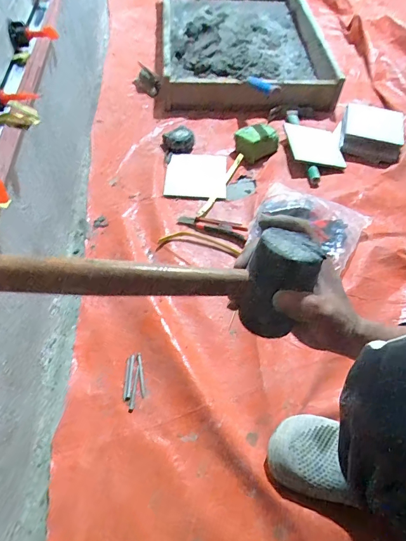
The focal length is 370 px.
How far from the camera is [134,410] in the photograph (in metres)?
0.61

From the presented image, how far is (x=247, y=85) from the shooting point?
1.03 m

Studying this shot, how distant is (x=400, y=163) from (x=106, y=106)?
85.9cm

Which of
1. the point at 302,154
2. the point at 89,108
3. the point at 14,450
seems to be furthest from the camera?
the point at 302,154

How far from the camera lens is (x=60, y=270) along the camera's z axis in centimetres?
28.9

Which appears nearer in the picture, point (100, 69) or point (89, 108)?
point (89, 108)

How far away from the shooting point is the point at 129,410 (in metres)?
0.61

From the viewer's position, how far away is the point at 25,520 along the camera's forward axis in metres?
0.51

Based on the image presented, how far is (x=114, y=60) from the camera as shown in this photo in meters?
1.22

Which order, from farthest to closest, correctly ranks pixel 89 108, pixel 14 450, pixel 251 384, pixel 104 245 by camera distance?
pixel 89 108, pixel 104 245, pixel 251 384, pixel 14 450

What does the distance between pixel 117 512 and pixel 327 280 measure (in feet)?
1.51

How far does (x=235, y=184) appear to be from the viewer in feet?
3.09

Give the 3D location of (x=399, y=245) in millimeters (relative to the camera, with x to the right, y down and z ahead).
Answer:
(447, -57, 832)

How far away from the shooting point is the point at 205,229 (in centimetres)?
83.7

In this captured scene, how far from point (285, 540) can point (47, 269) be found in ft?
1.69

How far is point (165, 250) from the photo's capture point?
0.80 m

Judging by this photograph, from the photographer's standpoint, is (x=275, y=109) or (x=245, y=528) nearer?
(x=245, y=528)

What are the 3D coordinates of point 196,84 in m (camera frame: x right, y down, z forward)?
(-0.017, -0.538, 1.061)

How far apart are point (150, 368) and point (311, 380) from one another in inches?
11.26

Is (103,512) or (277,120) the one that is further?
(277,120)

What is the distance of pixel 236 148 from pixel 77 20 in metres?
0.54

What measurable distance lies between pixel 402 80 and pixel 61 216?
1.31 metres

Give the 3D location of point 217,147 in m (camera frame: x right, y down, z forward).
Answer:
(0.042, -0.348, 1.036)
